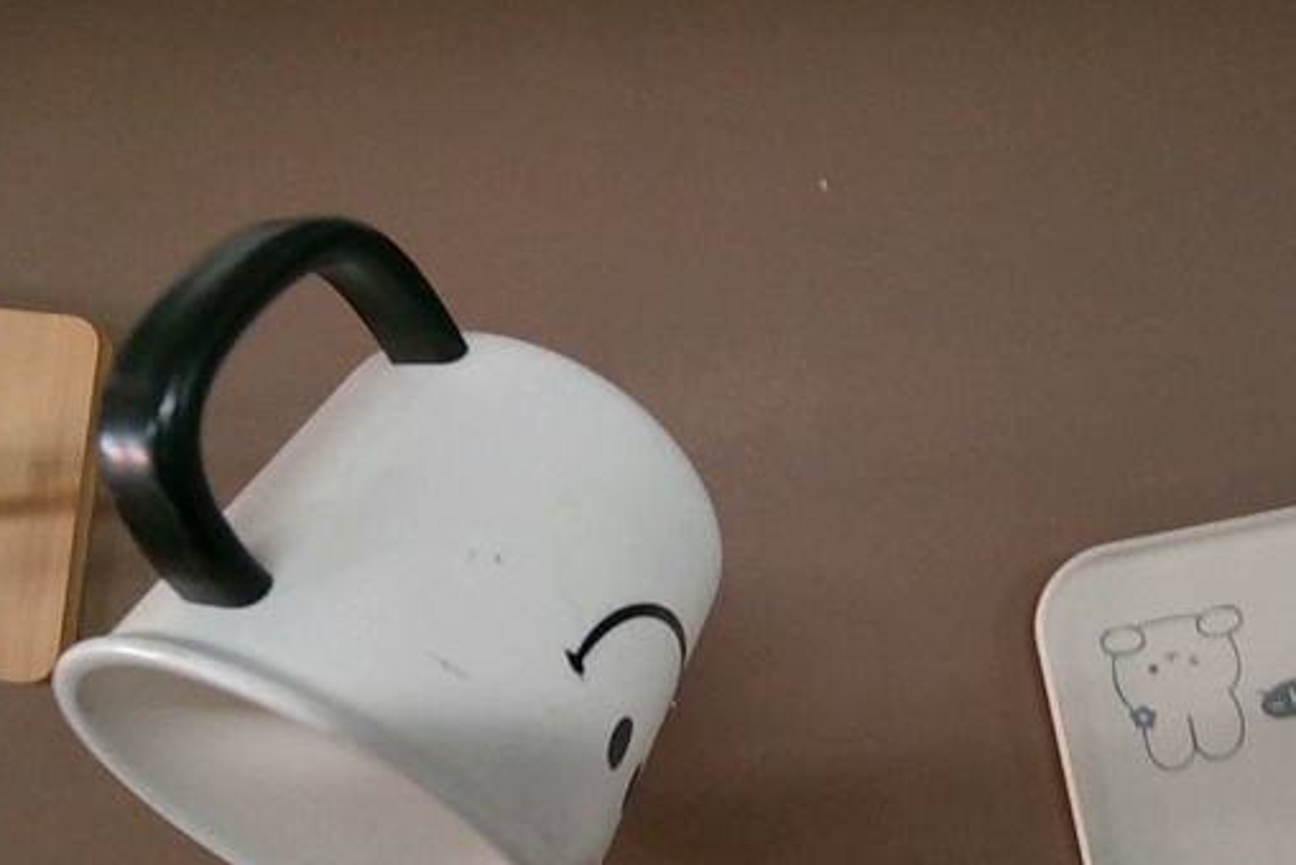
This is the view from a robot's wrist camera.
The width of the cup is 4 inches.
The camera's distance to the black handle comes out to 5 inches.
